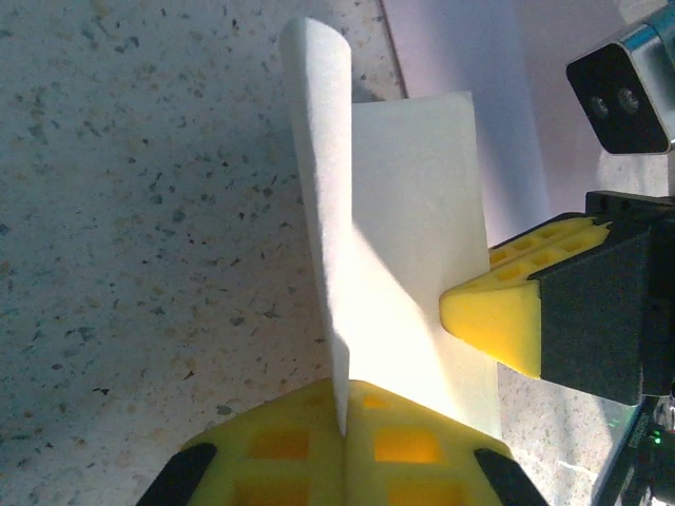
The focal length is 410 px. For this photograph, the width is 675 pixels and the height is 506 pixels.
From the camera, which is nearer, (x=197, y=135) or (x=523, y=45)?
(x=197, y=135)

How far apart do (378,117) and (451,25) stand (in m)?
0.088

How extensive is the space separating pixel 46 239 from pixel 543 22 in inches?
11.18

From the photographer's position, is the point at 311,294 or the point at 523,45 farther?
the point at 523,45

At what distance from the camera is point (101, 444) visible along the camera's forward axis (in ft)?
0.331

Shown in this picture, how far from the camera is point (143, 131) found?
0.106 meters

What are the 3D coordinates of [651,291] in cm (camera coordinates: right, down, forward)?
(10.3, 1.3, 13.3)

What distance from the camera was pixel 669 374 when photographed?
0.135 metres

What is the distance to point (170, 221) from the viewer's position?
0.111 m

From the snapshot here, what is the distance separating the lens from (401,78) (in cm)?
16.8

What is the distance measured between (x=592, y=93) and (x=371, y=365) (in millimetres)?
130

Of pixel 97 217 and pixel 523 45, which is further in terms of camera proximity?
pixel 523 45

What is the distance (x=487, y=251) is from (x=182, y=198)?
4.40 inches

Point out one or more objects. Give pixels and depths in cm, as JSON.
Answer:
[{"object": "pale pink envelope", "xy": [454, 47], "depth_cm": 19.0}, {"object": "paper", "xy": [411, 211], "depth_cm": 14.6}]

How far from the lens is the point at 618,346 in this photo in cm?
13.1

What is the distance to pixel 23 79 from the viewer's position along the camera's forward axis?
90mm

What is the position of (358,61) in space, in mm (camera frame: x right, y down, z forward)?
(8, -71, 153)

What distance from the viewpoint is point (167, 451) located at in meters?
0.111
